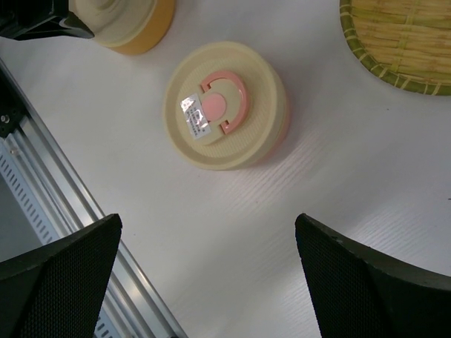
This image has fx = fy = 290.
Q: How far is it, along the gripper's heading, from the fingertips to the woven bamboo plate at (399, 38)?
A: Approx. 17 centimetres.
Q: Are my finger tips less than 10 centimetres off from the small sticker?
A: No.
Q: Is the woven bamboo plate leftward or rightward of the gripper?
A: Right.
